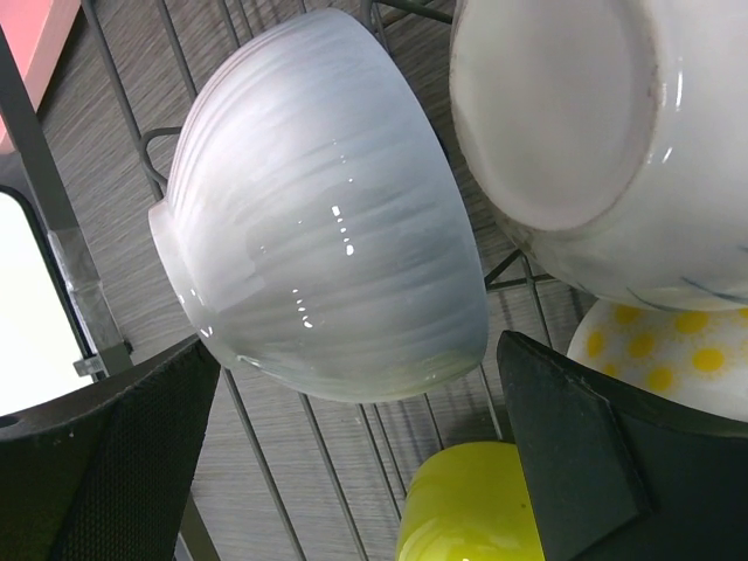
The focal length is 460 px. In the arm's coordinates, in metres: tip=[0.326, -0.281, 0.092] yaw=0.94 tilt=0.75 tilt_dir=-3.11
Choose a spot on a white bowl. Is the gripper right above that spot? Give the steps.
White bowl: at (312, 234)
Where the gripper would land: (364, 339)
Gap right in the picture: about 0.013 m, ignoring height (the point only appears left of the landing spot because of the viewpoint)
Gap up in the picture: about 0.043 m
Picture right, in the arm's axes = (cos(yaw), sin(yaw)) = (cos(0.94), sin(0.94)) = (0.590, 0.808)
Picture up, in the arm's axes = (-sin(yaw), cos(yaw)) = (-0.808, 0.590)
Move = gap right * picture right + gap up * picture up = 0.013 * (0.590, 0.808) + 0.043 * (-0.808, 0.590) = (-0.027, 0.036) m
Target = tip + move = (0.326, -0.281) + (-0.027, 0.036) = (0.299, -0.245) m
Distance to move = sqrt((-0.027)^2 + 0.036^2) = 0.045 m
Lined up (within 0.02 m)? 0.045 >= 0.02, so no
